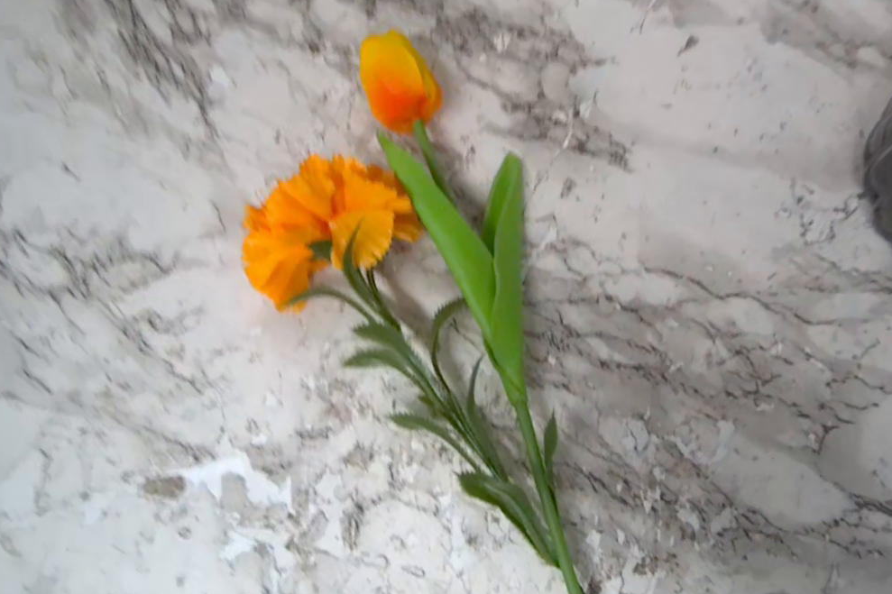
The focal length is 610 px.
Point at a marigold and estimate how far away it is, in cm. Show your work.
Position in the image: (342, 200)
Edges: (246, 272), (394, 178)
Size in the image = √((394 − 246)² + (272 − 178)²) = 175 px
Real size ≈ 6.9 cm
Distance = focal length × real size / size in the image = 610 × 6.9 / 175 = 24.1 cm
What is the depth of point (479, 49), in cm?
30.3
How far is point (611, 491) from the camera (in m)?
0.249
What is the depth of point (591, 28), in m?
0.306
